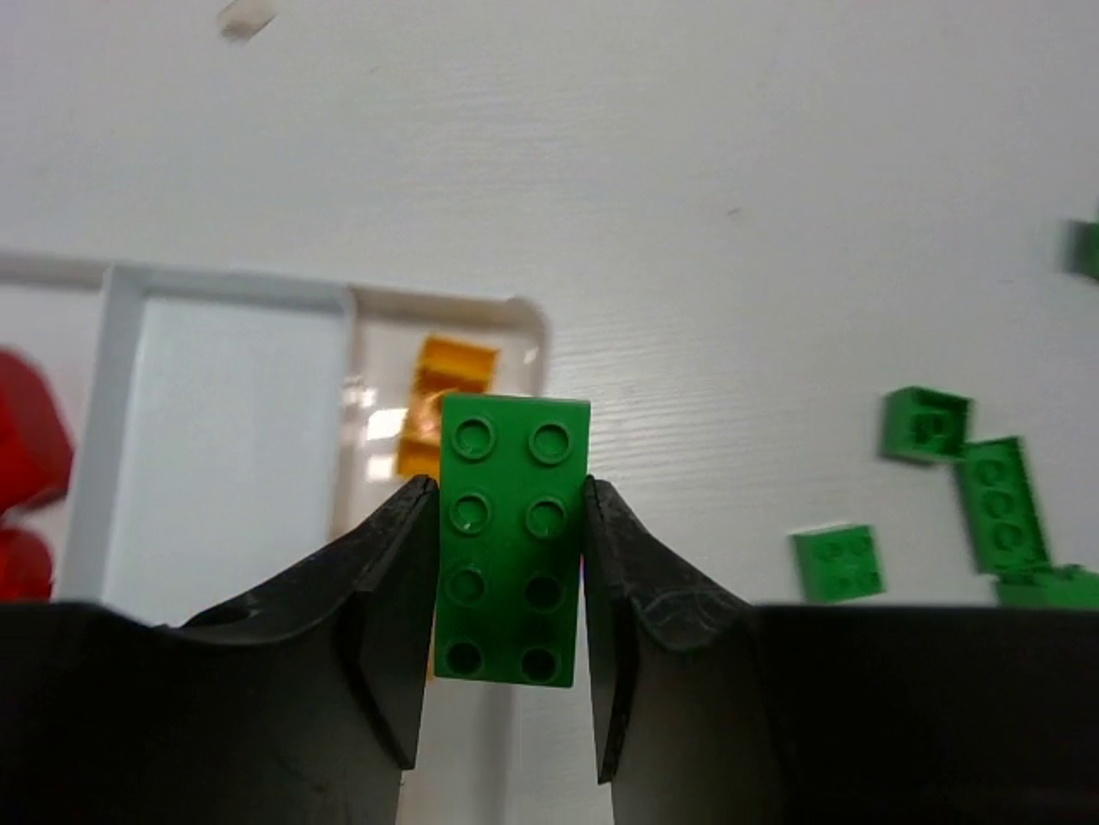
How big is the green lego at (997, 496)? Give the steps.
True span ≈ 6.4 cm
Endpoints: (985, 442), (1015, 571)
Span in the image = √((1015 − 985)² + (571 − 442)²) = 132 px
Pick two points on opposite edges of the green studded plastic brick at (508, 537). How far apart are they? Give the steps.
True span ≈ 5.9 cm
Endpoints: (499, 681), (517, 399)
Span in the image = √((517 − 499)² + (681 − 399)²) = 283 px
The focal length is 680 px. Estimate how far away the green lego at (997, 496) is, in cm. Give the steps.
Depth = focal length × true span ÷ span in the image = 680 × 6.4 ÷ 132 = 33.0 cm
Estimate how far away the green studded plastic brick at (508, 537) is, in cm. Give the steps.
Depth = focal length × true span ÷ span in the image = 680 × 5.9 ÷ 283 = 14.2 cm
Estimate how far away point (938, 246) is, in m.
0.354
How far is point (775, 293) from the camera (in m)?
0.341
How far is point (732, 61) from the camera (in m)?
0.356
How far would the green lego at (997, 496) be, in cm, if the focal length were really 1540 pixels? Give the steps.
Depth = focal length × true span ÷ span in the image = 1540 × 6.4 ÷ 132 = 74.7 cm
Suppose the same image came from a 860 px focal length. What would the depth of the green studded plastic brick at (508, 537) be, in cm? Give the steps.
Depth = focal length × true span ÷ span in the image = 860 × 5.9 ÷ 283 = 17.9 cm
